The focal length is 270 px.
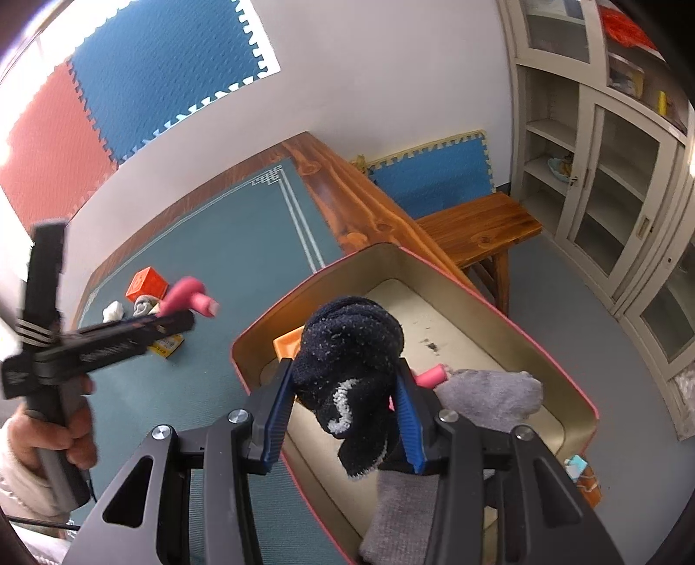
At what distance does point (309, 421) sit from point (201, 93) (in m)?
0.862

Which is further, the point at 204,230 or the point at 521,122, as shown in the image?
the point at 521,122

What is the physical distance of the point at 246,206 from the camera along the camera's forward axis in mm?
488

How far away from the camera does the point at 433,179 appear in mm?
947

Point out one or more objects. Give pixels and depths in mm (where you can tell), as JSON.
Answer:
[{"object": "grey sock", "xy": [491, 391], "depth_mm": 140}, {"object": "balled dark navy sock", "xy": [348, 348], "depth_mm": 109}, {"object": "small carton", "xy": [577, 463]}, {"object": "tall cabinet", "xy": [608, 174]}, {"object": "wooden bench", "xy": [478, 226], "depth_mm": 701}, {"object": "container", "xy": [499, 334], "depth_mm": 176}]

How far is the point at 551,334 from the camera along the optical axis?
2.779 ft

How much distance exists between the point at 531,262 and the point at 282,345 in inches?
51.80

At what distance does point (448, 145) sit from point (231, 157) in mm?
798

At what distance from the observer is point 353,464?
0.334 ft

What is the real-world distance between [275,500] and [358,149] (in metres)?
0.948

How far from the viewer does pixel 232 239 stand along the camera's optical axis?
1.408 feet

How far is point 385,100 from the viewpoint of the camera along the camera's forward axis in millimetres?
707

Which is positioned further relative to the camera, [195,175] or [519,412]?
[195,175]

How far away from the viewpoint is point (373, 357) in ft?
0.359

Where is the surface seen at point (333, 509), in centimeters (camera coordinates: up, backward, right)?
(-15.9, -15.3, -0.6)

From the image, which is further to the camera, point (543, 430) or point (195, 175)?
point (195, 175)

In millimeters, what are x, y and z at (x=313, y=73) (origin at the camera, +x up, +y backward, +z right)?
(665, -583, -84)

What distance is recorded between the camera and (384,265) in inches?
10.42
